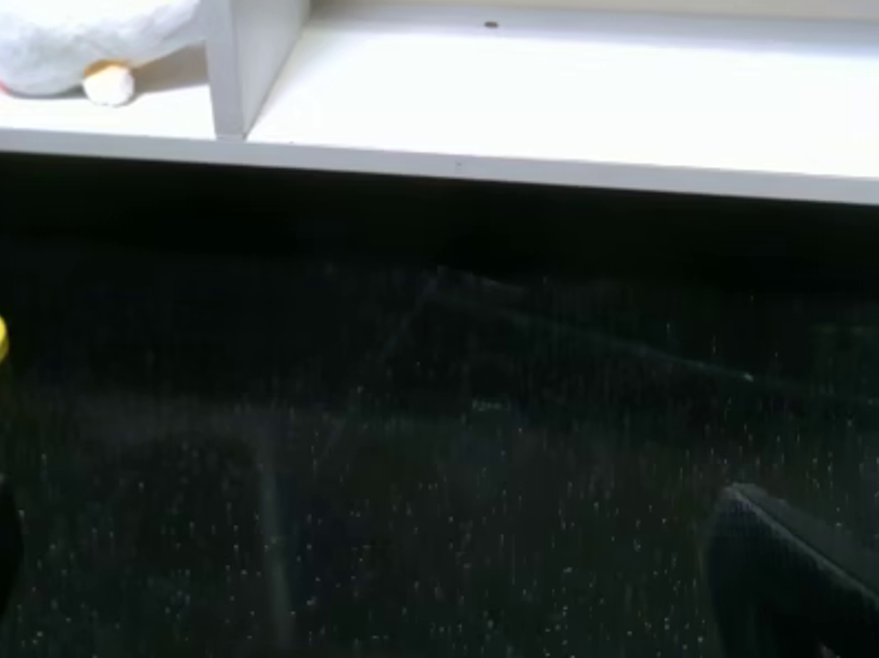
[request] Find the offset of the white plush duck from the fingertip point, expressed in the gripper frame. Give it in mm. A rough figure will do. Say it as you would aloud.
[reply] Left one hundred twenty-five millimetres, up twenty-three millimetres and forward two hundred forty-seven millimetres.
